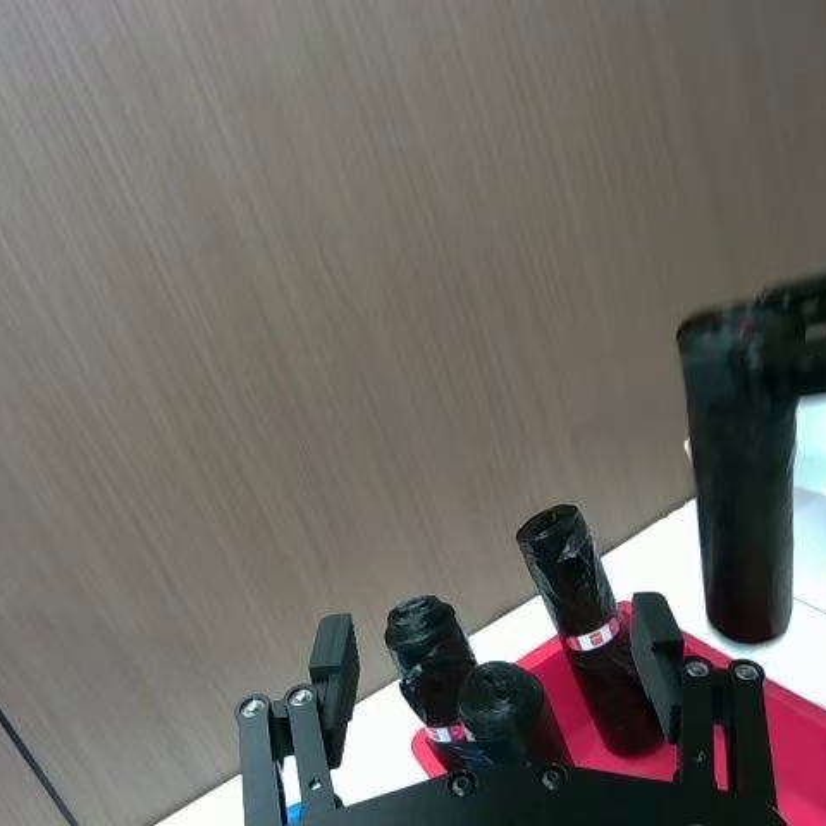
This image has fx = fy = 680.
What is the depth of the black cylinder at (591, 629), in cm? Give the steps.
Physical size ≈ 16.2 cm
Opposite edges: (542, 511), (643, 750)
Apparent size = sqrt((643 - 542)^2 + (750 - 511)^2) = 259 px
Distance from the camera = focal length * physical size / apparent size = 680 * 16.2 / 259 = 42.5 cm
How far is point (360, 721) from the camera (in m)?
0.55
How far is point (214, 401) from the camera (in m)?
0.49
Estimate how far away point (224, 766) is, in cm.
52.3
